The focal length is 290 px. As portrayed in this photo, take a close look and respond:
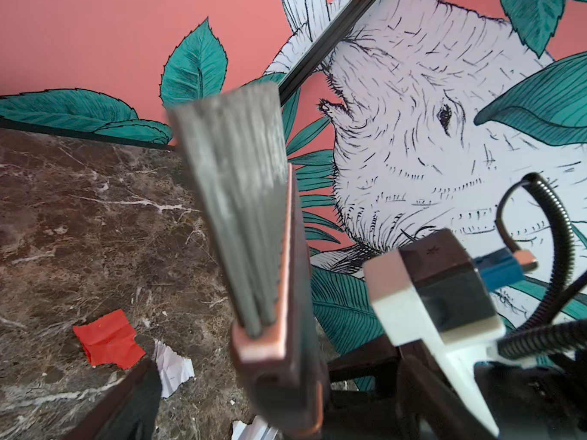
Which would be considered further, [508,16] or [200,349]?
[508,16]

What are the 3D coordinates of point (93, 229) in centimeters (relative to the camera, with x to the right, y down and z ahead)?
(-29.5, 1.3, 41.1)

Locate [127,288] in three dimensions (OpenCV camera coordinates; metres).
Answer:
(-0.237, 0.091, 0.403)

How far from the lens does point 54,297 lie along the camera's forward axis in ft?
1.087

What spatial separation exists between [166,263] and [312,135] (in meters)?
0.481

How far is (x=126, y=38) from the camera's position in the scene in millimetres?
445

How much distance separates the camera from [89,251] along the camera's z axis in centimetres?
39.0

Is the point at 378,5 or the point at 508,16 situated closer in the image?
the point at 508,16

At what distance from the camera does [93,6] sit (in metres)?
0.386

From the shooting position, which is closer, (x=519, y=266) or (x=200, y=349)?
(x=519, y=266)

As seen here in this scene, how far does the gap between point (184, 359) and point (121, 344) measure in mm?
80

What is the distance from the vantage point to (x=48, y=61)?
1.316ft

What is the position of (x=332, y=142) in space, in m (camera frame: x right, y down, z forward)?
(0.098, -0.186, 0.742)

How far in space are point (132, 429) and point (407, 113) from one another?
0.709 metres

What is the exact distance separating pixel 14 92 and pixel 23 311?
31.4 cm

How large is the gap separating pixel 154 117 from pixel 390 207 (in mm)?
559

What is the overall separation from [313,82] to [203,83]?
29.5cm

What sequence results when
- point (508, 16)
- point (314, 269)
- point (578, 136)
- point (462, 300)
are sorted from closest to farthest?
point (462, 300)
point (578, 136)
point (508, 16)
point (314, 269)

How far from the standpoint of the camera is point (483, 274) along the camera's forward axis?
133 mm

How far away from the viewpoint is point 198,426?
377mm

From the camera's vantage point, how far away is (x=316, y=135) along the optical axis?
0.761 metres

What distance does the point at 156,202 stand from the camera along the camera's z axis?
1.736 ft

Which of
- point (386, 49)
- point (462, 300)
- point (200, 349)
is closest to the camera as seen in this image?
point (462, 300)
